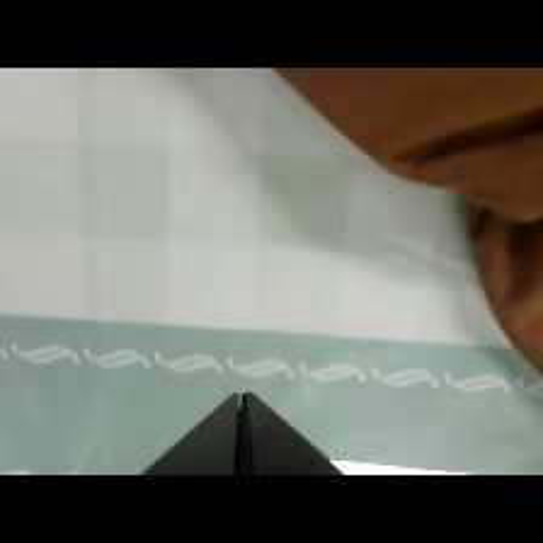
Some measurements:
Does the spot at (214, 119) sit beyond the 20 inches mark from the camera? Answer in JSON. -> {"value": false}
does the camera sit more than 5.7 inches from the spot at (192, 221)
Answer in JSON. -> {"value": true}
So how far away from us is the spot at (139, 166) in this picture (inches)? Answer in JSON. -> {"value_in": 10.1}
What's the spatial distance between the spot at (100, 326) and the spot at (192, 221) (inches)? Answer in JSON. -> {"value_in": 2.9}
